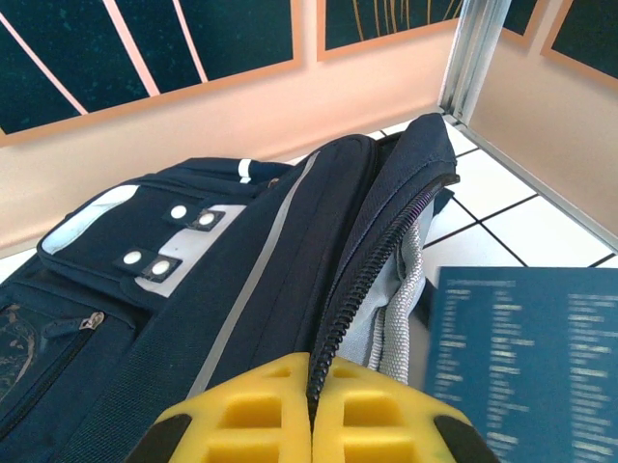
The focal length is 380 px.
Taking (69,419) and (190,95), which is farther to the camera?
(190,95)

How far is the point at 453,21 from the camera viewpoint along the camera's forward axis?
1.702ft

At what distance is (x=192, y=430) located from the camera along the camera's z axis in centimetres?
6.0

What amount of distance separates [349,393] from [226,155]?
454 mm

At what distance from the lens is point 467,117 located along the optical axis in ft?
1.979

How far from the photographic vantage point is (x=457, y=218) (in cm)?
43.1

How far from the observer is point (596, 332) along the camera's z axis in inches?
6.66

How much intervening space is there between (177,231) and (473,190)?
34.2 centimetres

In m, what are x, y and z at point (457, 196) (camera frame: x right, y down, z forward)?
(0.179, -0.045, 0.454)

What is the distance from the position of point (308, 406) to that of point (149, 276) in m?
0.271

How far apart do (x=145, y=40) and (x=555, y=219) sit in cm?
47.2

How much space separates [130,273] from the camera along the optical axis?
310 millimetres

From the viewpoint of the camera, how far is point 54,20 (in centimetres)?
32.3

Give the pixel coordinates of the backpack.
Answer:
(194, 290)

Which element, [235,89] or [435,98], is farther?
[435,98]

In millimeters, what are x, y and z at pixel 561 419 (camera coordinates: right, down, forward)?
(106, 78, 158)

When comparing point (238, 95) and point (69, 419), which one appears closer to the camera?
point (69, 419)

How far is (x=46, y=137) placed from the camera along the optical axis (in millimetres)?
381
